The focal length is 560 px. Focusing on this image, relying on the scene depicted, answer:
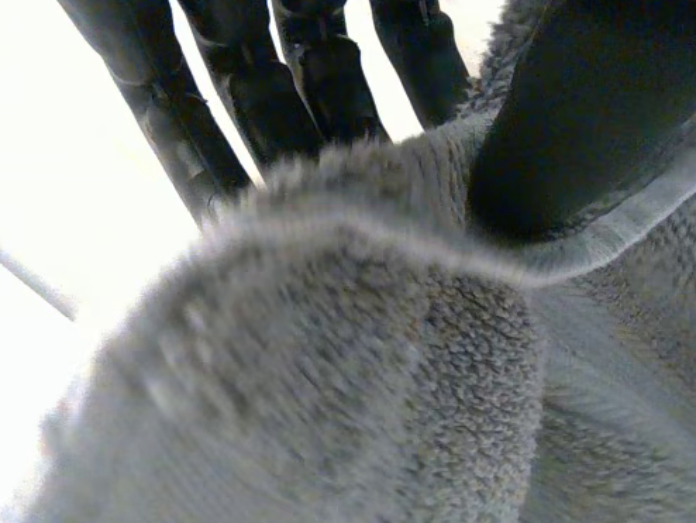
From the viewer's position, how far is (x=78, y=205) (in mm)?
737

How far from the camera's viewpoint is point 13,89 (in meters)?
0.722

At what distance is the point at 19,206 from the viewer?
737 millimetres

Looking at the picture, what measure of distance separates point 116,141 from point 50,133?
0.083 metres

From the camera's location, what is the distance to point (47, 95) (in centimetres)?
72.3

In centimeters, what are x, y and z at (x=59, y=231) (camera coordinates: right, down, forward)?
(-37.3, -3.9, 74.0)

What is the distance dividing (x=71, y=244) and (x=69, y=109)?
0.174m

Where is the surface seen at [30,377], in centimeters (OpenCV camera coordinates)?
(-41.8, 15.3, 75.6)

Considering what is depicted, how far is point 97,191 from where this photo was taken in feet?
2.411

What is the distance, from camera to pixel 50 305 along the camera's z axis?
2.471 feet

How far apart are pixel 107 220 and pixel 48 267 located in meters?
0.099

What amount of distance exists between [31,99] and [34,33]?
82 mm

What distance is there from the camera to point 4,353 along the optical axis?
75.2 cm

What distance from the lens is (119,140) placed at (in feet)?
2.389

